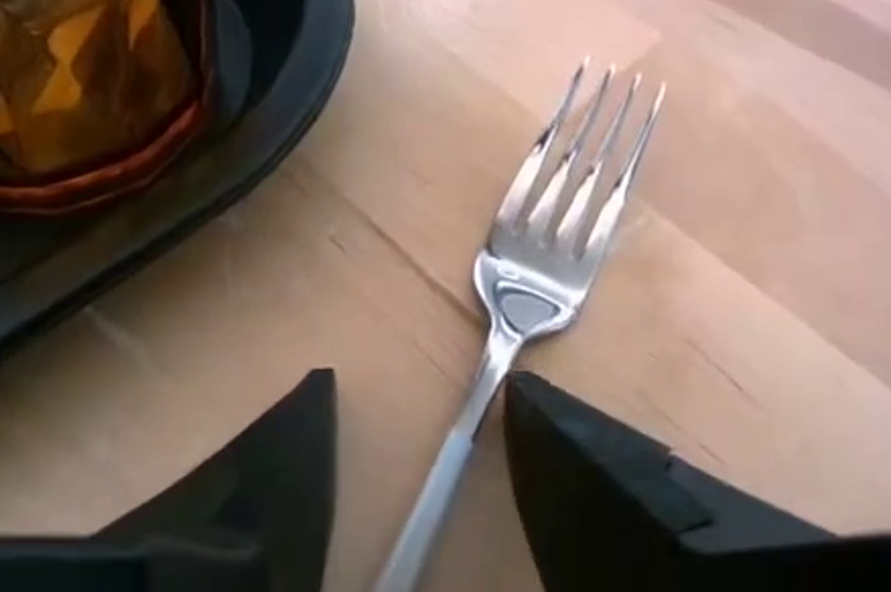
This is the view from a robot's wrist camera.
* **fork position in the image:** (536,321)
